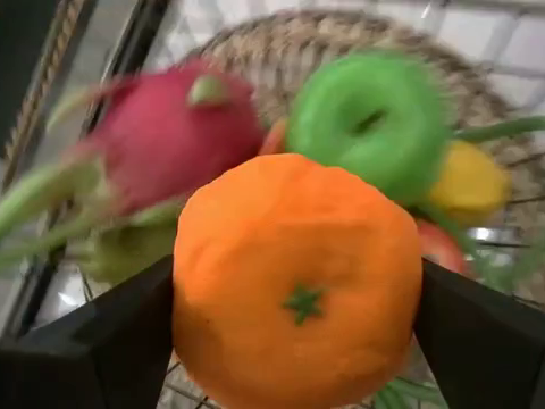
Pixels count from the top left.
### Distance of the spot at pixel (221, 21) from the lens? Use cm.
32.9 centimeters

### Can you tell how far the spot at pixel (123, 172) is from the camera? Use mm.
187 millimeters

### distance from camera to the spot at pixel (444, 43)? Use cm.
27.6 centimeters

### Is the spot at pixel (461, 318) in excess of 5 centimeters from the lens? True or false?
true

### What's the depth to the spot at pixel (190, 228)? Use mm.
92 millimeters

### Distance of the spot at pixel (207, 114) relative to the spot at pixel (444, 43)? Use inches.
7.6 inches

